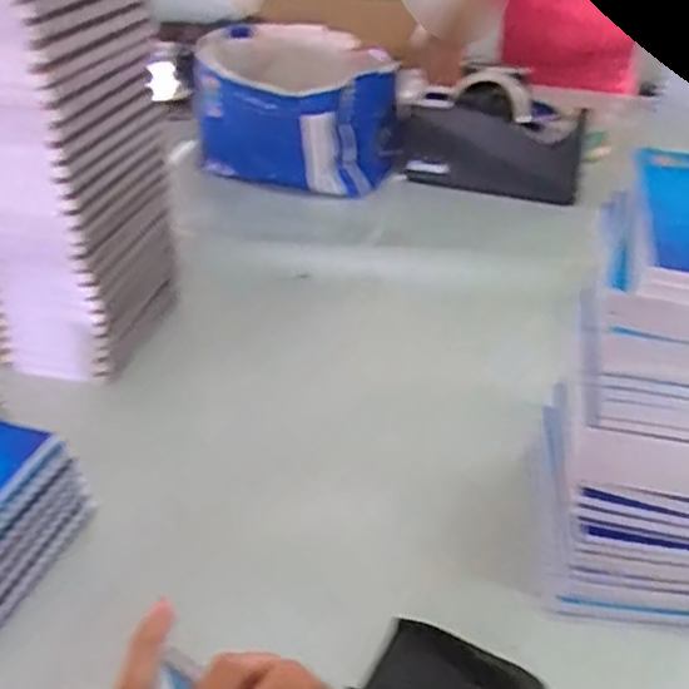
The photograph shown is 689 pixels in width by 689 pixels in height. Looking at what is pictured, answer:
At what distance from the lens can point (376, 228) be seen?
71.9cm

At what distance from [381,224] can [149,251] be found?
0.247 m

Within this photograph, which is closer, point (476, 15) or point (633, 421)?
point (633, 421)

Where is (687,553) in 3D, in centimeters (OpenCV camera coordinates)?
(17.2, 10.5, 37.0)

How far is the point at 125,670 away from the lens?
0.284 meters

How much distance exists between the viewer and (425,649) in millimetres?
365

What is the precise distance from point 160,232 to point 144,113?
0.097 meters

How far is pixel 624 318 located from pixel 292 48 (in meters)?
0.663

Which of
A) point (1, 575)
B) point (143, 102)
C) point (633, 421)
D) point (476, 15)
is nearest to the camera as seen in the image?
point (633, 421)

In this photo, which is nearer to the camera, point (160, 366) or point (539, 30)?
point (160, 366)

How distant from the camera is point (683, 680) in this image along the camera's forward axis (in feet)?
1.215

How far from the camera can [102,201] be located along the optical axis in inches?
19.13

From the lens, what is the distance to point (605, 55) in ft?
3.694

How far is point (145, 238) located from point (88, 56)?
0.147m

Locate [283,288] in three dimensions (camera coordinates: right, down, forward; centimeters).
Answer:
(-5.2, -4.8, 63.2)

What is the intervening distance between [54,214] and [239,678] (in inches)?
12.46

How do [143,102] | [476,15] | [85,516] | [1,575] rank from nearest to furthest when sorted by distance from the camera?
[1,575], [85,516], [143,102], [476,15]

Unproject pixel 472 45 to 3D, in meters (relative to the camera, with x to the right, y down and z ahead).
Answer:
(0.190, -0.442, 1.089)

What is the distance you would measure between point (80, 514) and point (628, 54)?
3.439 ft

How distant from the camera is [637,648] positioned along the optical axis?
0.386 m

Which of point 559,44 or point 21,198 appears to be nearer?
point 21,198

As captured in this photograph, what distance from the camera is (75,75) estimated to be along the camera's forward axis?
1.418 ft

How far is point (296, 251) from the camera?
68.1cm
